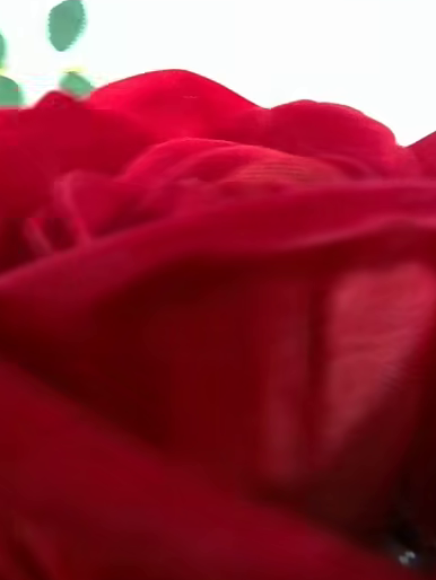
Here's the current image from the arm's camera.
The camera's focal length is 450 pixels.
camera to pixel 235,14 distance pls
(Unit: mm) 310 mm
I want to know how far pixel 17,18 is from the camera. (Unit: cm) 26.4 cm
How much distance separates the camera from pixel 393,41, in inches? 14.0 in
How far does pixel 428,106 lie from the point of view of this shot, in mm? 372 mm
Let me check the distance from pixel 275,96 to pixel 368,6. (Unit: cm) 11.2 cm
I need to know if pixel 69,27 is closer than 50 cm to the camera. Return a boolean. True
